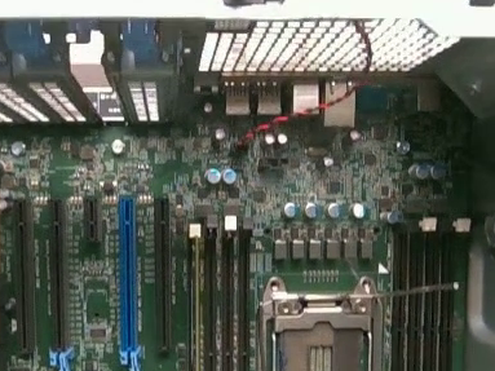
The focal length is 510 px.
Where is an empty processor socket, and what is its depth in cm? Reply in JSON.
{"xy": [322, 363], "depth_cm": 31.3}
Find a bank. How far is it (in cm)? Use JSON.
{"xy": [424, 331], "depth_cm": 31.3}
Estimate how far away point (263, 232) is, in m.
0.31
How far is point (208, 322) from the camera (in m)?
0.31
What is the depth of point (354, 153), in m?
0.31
